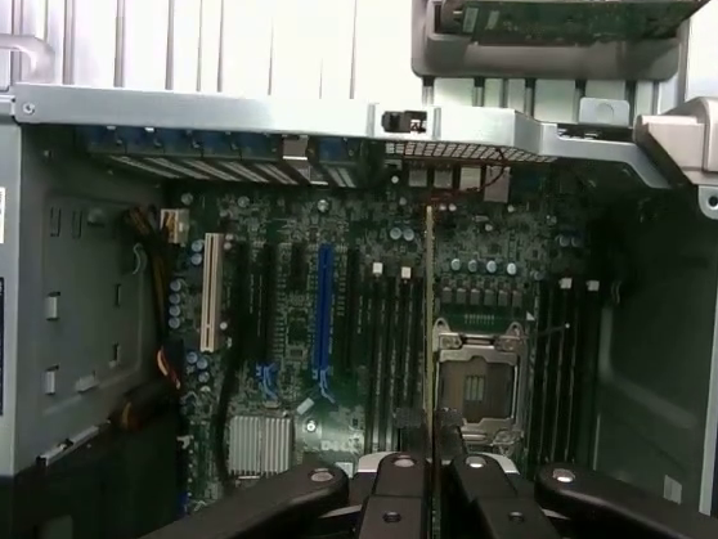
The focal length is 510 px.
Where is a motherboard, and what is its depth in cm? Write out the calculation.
Position in the image: (358, 309)
Endpoints: (184, 347), (585, 310)
Size in pixels = √((585 − 184)² + (347 − 310)²) = 403 px
True size ≈ 30.0 cm
Depth = focal length × true size / size in pixels = 510 × 30.0 / 403 = 38.0 cm
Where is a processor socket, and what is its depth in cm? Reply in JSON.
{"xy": [481, 367], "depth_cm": 37.9}
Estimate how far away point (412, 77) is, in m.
0.390
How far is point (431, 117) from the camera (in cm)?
22.6
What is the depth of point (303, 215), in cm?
37.6
